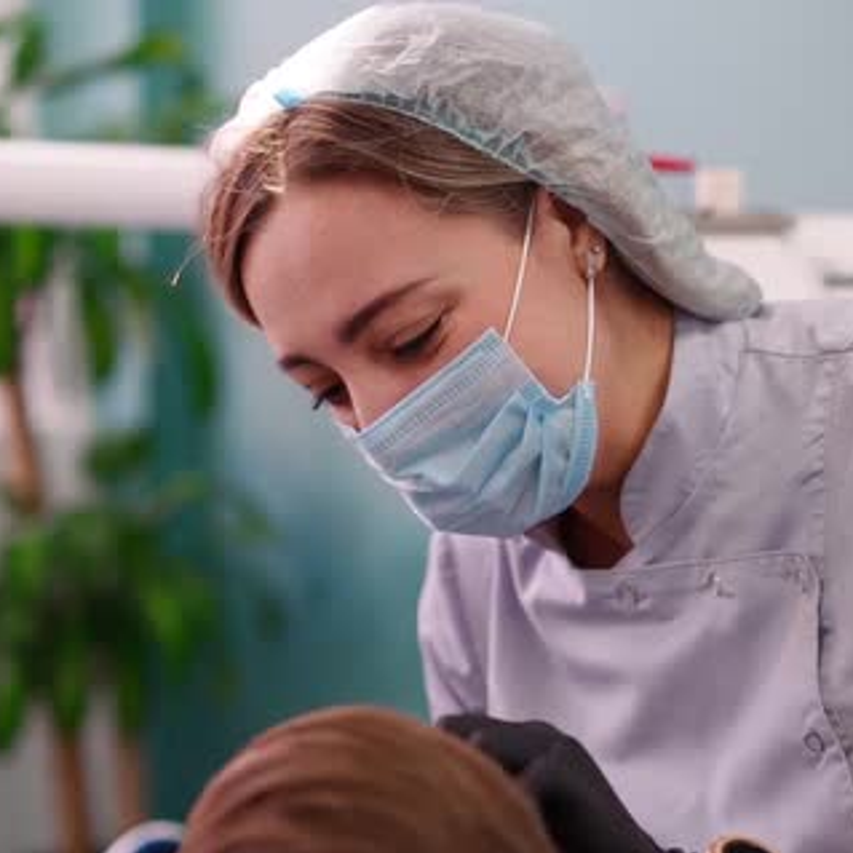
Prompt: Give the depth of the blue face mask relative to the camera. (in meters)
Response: 1.2 m

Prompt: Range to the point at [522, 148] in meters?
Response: 1.2 m

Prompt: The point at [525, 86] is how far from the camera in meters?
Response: 1.2 m

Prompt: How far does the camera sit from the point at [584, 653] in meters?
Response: 1.3 m

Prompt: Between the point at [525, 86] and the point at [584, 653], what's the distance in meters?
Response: 0.3 m

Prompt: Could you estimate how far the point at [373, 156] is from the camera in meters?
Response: 1.2 m

